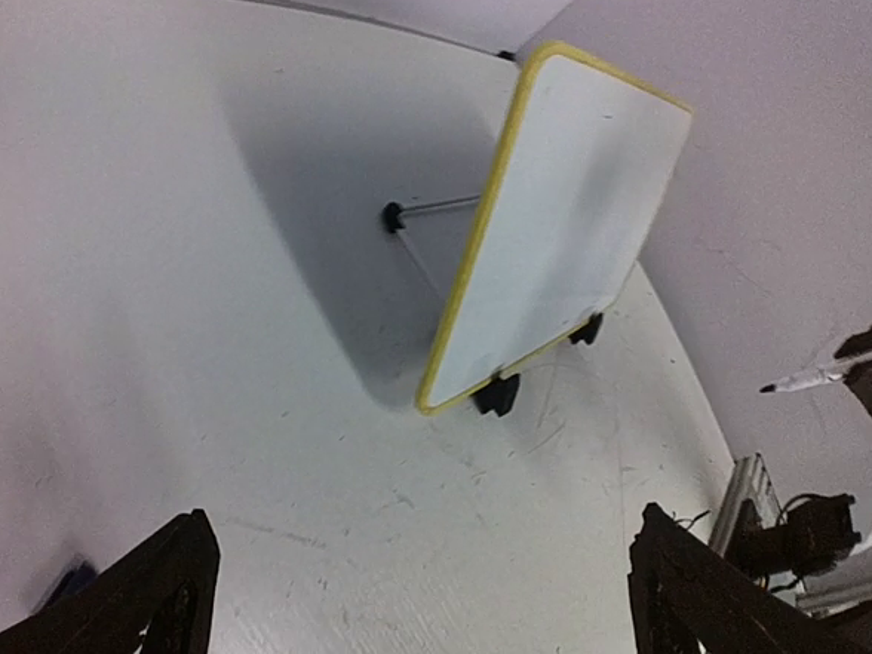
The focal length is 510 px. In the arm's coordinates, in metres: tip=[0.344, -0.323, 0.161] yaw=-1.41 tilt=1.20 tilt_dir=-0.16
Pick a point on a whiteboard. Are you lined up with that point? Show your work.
Whiteboard: at (592, 138)
Where the gripper would land if lowered vertically: (207, 564)
Error right in the image ≈ 0.105 m
Error up in the image ≈ 0.210 m
Image right, in the arm's axes = (cos(yaw), sin(yaw)) = (cos(-1.41), sin(-1.41)) = (0.160, -0.987)
Image up, in the arm's axes = (-sin(yaw), cos(yaw)) = (0.987, 0.160)
Move = error right × image right + error up × image up = 0.105 × (0.160, -0.987) + 0.210 × (0.987, 0.160) = (0.224, -0.070) m
Goal = tip + move = (0.344, -0.323) + (0.224, -0.070) = (0.568, -0.393) m
Distance to move = √(0.224² + (-0.070)²) = 0.235 m
Lined up (within 0.02 m)? 0.235 ≥ 0.02, so no
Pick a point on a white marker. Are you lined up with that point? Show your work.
White marker: at (829, 372)
Where the gripper would land if lowered vertically: (207, 564)
Error right in the image ≈ 0.211 m
Error up in the image ≈ 0.071 m
Image right, in the arm's axes = (cos(yaw), sin(yaw)) = (cos(-1.41), sin(-1.41)) = (0.160, -0.987)
Image up, in the arm's axes = (-sin(yaw), cos(yaw)) = (0.987, 0.160)
Move = error right × image right + error up × image up = 0.211 × (0.160, -0.987) + 0.071 × (0.987, 0.160) = (0.104, -0.197) m
Goal = tip + move = (0.344, -0.323) + (0.104, -0.197) = (0.448, -0.520) m
Distance to move = √(0.104² + (-0.197)²) = 0.223 m
Lined up (within 0.02 m)? 0.223 ≥ 0.02, so no
